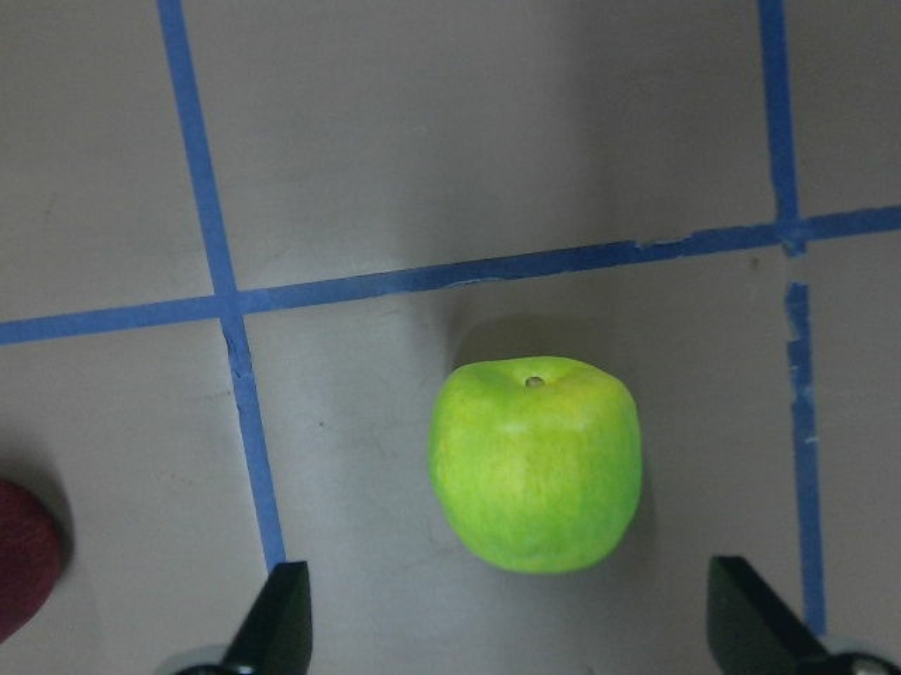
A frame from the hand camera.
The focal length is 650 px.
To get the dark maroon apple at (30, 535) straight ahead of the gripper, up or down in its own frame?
down
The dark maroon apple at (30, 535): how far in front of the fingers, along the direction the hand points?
11.6 cm
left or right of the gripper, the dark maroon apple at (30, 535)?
left
